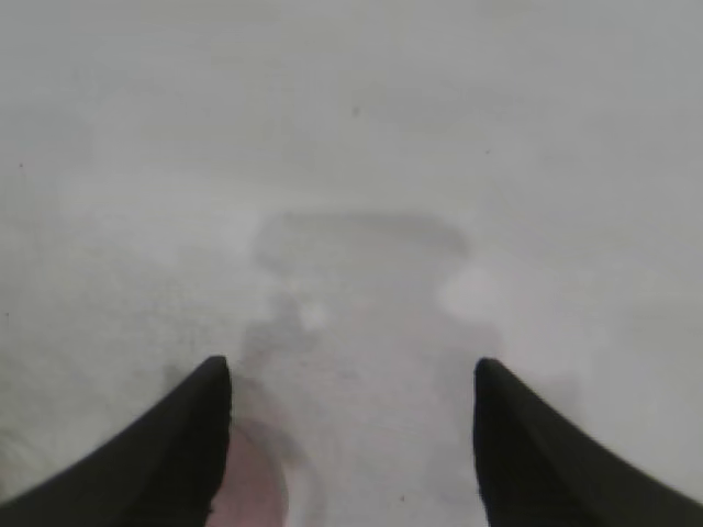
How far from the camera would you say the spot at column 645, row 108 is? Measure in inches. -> Roughly 8.7 in from the viewpoint.
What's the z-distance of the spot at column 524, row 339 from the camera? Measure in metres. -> It's roughly 0.216 m from the lens.
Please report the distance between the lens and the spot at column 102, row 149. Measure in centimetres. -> It's roughly 23.0 cm from the lens.
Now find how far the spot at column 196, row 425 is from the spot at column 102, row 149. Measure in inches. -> Somewhere around 6.7 in.
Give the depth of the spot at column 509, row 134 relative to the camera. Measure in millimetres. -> Depth: 222 mm.
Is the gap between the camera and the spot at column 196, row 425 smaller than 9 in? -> Yes
